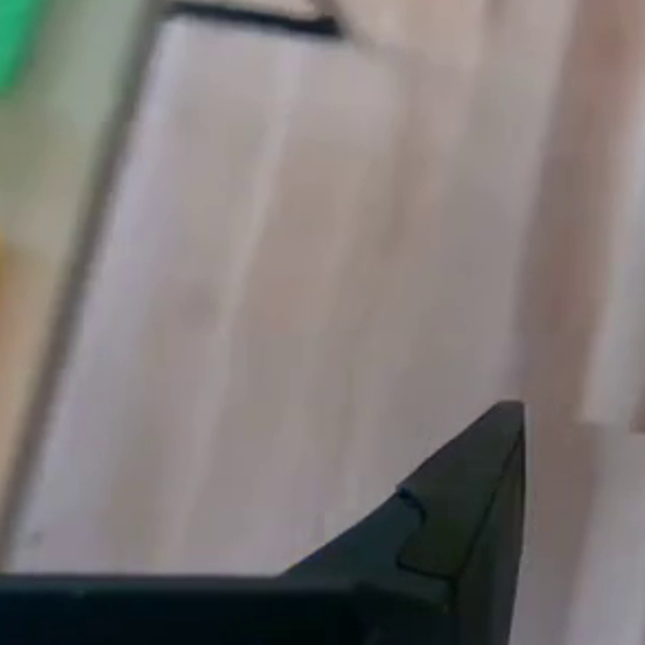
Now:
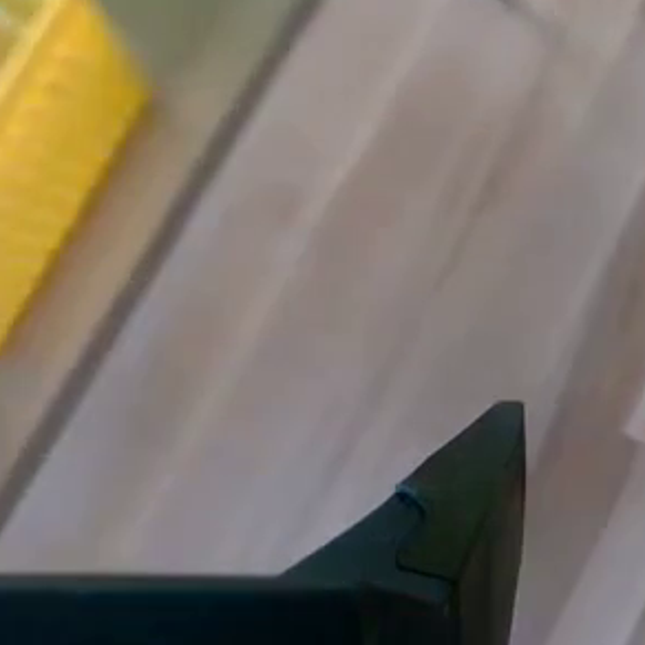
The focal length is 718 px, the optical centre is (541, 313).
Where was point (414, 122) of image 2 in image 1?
[301, 185]
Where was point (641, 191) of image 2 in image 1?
[535, 184]
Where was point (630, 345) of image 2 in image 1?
[566, 335]
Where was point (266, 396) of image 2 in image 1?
[235, 487]
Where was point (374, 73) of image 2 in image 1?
[251, 150]
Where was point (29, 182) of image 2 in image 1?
out of view
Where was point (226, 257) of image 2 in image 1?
[160, 366]
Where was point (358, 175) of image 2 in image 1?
[263, 251]
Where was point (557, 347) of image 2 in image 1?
[498, 358]
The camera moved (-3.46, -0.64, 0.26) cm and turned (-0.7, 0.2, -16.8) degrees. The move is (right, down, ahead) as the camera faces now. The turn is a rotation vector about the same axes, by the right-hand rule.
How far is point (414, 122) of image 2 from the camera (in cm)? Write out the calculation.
Match in image 1: (301, 185)
Lens distortion: small
Corrected for the turn = (301, 185) rotated by (0.7, -0.2, 16.8) degrees = (346, 111)
Shift in x = 346 - 414 = -68 px
Pixels from centre = 346 - 541 = -195 px
Depth = (focal length * move right - pixels from centre * move ahead) / shift = (718 * (-3.46) - (-195) * 0.26) / (-68) = (-2484.28 - (-50.7)) / (-68) = -2433.58 / (-68) = 35.8 cm
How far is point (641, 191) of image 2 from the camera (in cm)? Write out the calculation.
Match in image 1: (535, 184)
Lens distortion: small
Corrected for the turn = (535, 184) rotated by (0.7, -0.2, 16.8) degrees = (571, 178)
Shift in x = 571 - 641 = -70 px
Pixels from centre = 571 - 541 = 30 px
Depth = (focal length * move right - pixels from centre * move ahead) / shift = (718 * (-3.46) - 30 * 0.26) / (-70) = (-2484.28 - 7.8) / (-70) = -2492.08 / (-70) = 35.6 cm
